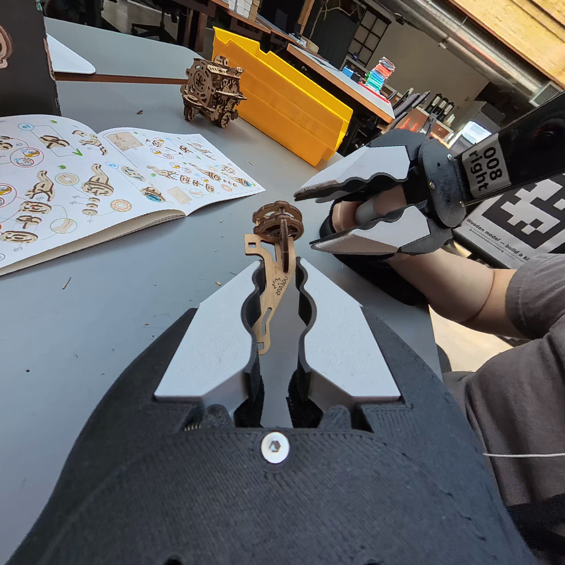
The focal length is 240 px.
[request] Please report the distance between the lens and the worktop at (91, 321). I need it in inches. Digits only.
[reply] 6.0
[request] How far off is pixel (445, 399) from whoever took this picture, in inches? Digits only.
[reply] 2.5
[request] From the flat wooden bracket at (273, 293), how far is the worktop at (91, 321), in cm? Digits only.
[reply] 12.1
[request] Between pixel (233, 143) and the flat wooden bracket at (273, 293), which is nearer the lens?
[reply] flat wooden bracket at (273, 293)
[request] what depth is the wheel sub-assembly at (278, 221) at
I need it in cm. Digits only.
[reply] 13.1
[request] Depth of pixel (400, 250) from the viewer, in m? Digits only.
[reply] 0.166
